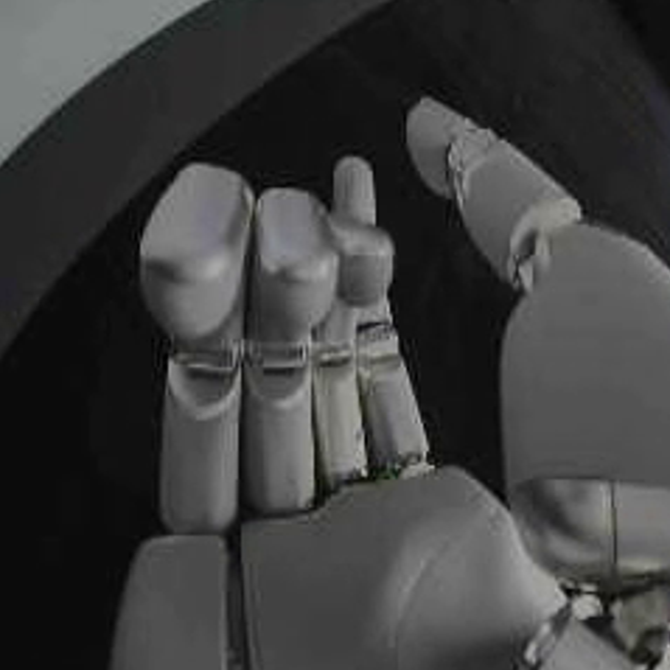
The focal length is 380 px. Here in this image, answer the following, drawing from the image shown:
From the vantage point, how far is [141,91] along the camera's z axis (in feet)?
0.627

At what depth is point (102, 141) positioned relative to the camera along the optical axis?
0.619 feet

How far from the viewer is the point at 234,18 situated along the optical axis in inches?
8.37

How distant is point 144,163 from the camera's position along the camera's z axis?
24.1 centimetres

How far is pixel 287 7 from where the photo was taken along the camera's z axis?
25.0cm

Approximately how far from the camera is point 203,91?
9.63 inches

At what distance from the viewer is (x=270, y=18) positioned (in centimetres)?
24.6

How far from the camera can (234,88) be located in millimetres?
276
